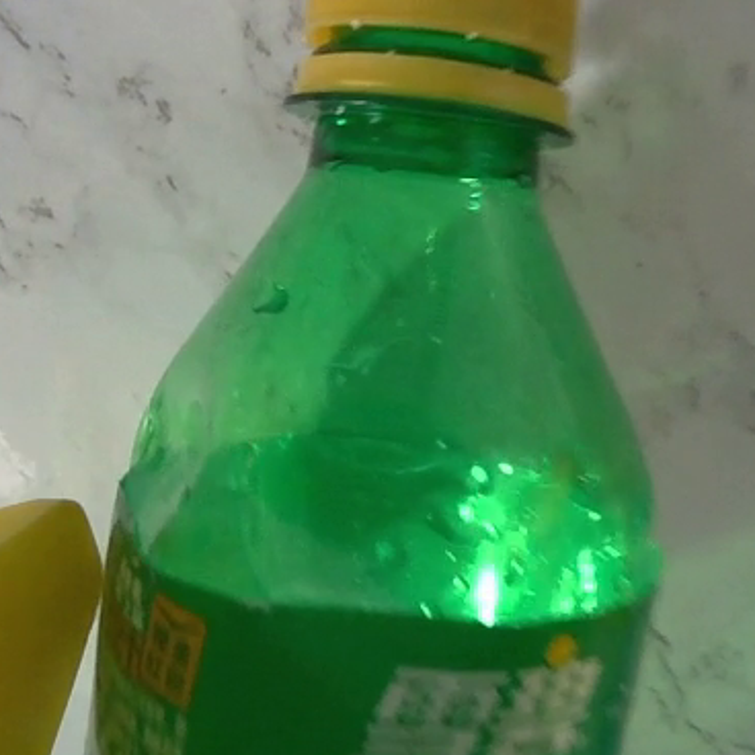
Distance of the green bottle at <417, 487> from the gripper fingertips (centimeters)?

I estimate 2.6 cm.

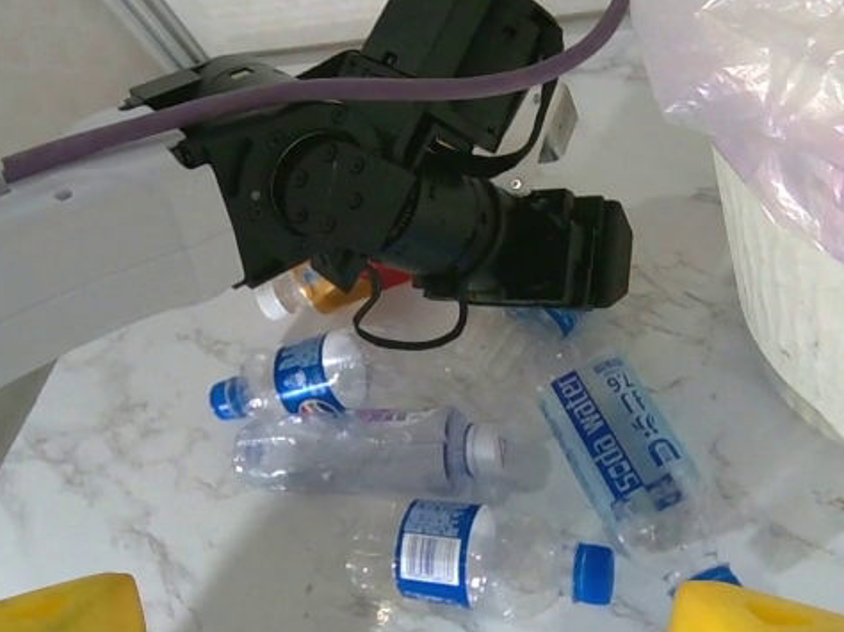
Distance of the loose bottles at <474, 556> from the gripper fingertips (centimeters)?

I estimate 29.2 cm.

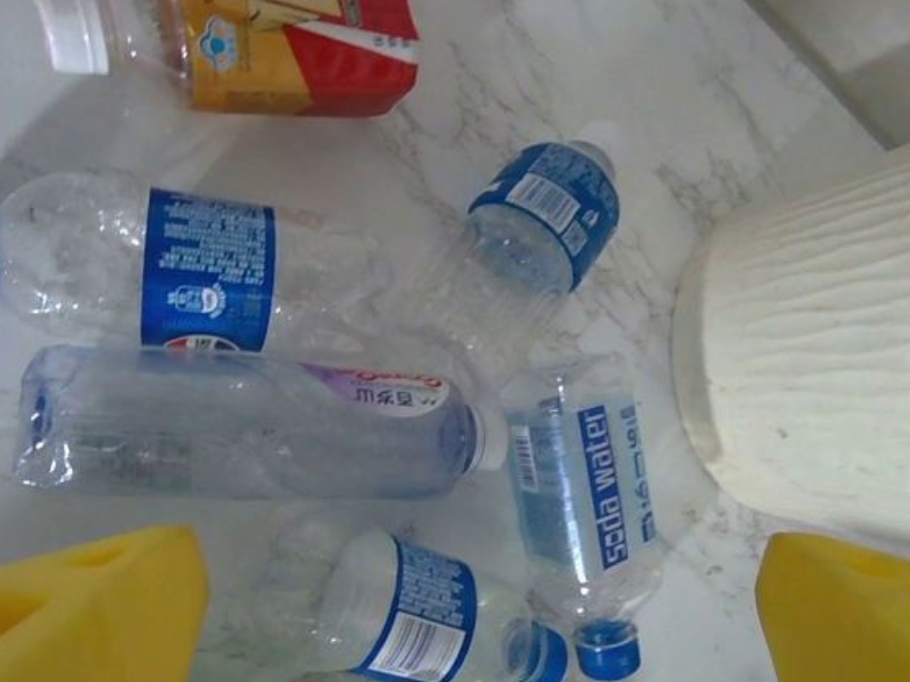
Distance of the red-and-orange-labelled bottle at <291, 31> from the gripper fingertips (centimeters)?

I estimate 21.5 cm.

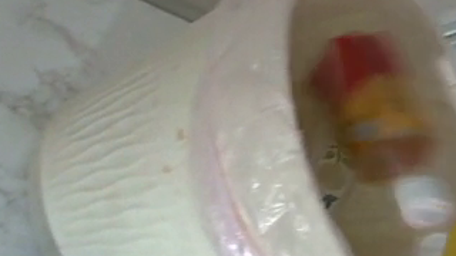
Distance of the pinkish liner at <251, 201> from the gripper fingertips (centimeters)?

I estimate 19.6 cm.

